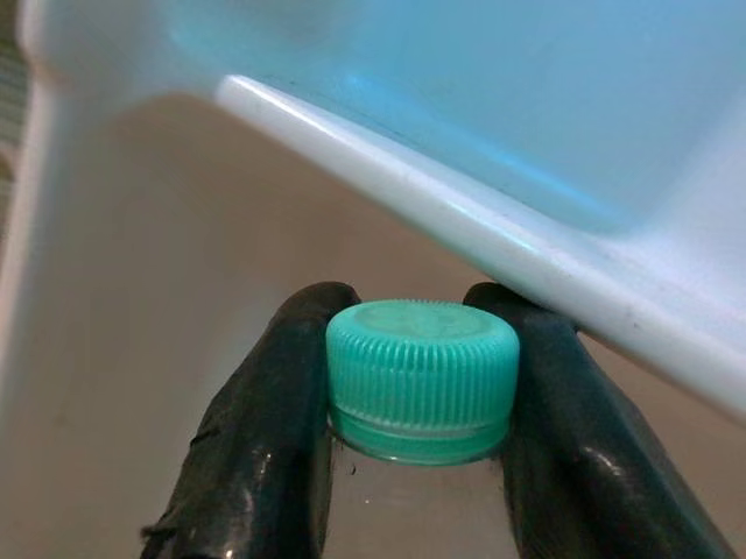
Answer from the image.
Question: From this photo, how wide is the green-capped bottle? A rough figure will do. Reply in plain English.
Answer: In reality, the green-capped bottle is 0.03 meters wide.

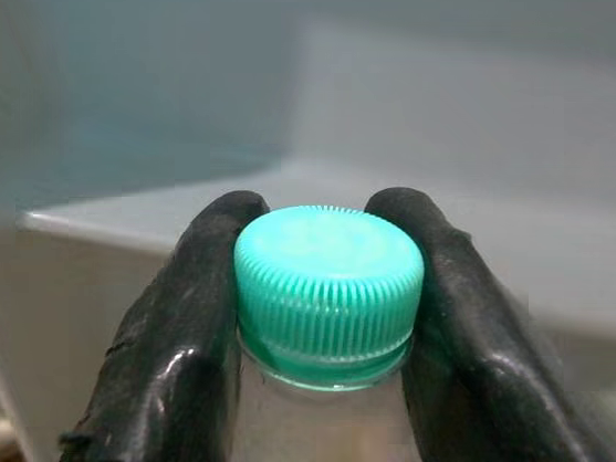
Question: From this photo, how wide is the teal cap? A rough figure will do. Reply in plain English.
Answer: In reality, the teal cap is 0.03 meters wide.

